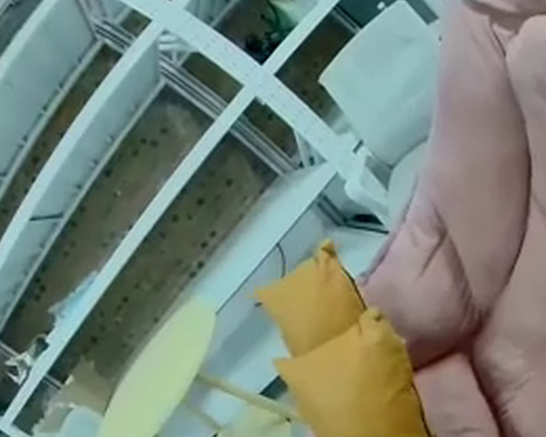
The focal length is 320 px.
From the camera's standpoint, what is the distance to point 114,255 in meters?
1.202

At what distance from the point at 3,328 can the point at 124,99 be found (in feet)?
5.643

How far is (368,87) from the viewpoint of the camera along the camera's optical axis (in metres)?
1.378

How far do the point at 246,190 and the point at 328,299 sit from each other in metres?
1.516

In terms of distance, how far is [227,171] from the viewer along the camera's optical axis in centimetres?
198.3

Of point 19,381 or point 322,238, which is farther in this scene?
point 322,238

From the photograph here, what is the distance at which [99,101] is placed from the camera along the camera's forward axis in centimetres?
114.0

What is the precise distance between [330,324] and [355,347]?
12.7 cm

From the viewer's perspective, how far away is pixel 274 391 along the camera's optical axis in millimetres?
1449

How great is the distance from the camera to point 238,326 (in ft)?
6.657

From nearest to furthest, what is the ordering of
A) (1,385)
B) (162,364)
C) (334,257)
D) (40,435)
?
1. (334,257)
2. (162,364)
3. (40,435)
4. (1,385)

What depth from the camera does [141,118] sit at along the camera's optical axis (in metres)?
1.828

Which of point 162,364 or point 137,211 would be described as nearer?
point 162,364

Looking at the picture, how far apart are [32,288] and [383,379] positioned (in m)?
2.103

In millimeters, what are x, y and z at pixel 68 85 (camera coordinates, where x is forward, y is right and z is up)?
(1648, -1092, 864)

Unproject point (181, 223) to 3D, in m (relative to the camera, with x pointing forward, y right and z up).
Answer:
(1.916, -0.539, -0.016)

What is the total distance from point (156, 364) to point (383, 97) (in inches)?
52.34

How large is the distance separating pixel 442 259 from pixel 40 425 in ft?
5.942

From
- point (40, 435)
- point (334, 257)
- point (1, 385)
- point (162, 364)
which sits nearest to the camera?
point (334, 257)

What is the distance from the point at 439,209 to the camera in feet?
1.800

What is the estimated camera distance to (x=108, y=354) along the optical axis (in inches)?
70.72

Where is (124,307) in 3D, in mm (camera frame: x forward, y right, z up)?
(1829, -930, -541)
